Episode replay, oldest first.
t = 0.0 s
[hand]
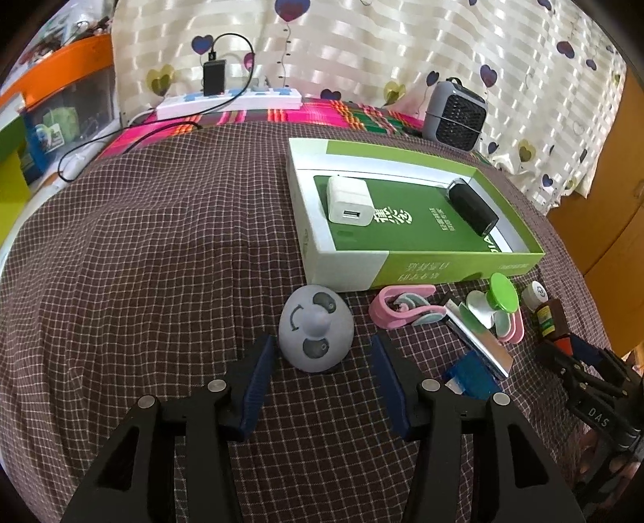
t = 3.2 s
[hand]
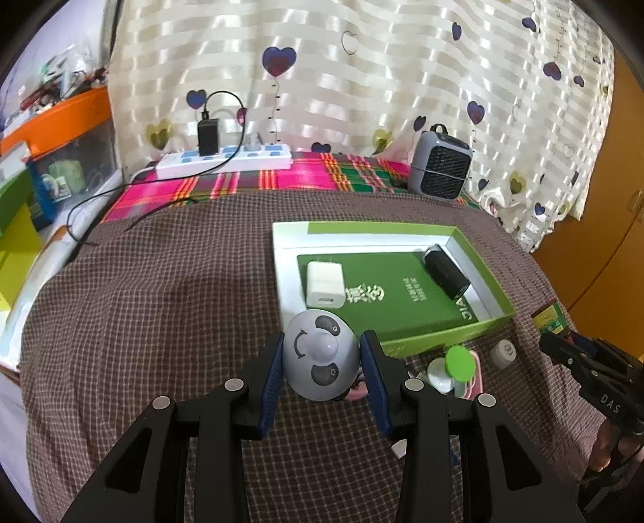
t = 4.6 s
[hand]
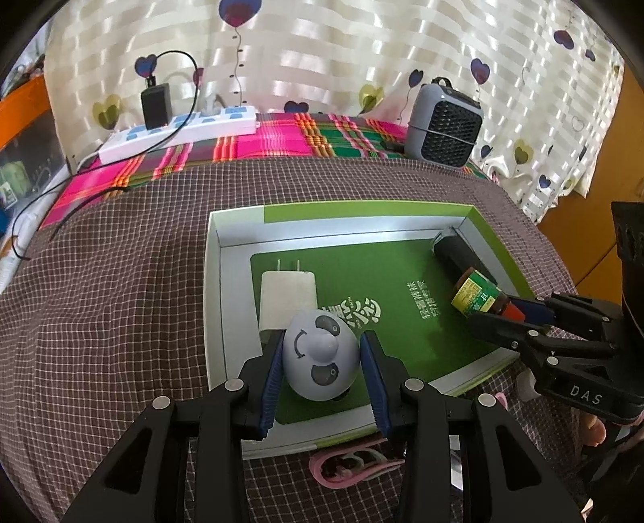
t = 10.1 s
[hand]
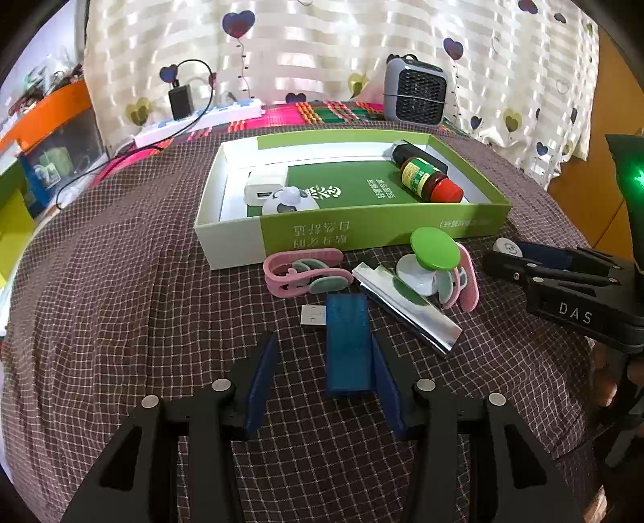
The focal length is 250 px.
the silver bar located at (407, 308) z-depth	129 mm
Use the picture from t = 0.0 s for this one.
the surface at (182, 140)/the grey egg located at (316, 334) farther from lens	the surface at (182, 140)
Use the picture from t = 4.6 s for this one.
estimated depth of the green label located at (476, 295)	137 mm
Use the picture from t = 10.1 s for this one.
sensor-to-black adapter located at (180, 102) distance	317 mm
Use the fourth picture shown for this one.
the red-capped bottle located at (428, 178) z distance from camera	182 mm
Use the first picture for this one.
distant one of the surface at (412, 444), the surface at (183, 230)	the surface at (183, 230)
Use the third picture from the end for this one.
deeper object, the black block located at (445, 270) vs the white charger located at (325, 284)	the black block
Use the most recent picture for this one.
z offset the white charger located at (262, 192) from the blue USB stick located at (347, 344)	69 mm
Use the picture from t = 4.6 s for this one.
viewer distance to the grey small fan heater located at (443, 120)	256 mm
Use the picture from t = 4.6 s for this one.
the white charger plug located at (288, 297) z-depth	135 mm
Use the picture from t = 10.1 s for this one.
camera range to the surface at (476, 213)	155 mm
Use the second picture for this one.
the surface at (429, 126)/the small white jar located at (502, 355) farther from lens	the surface at (429, 126)
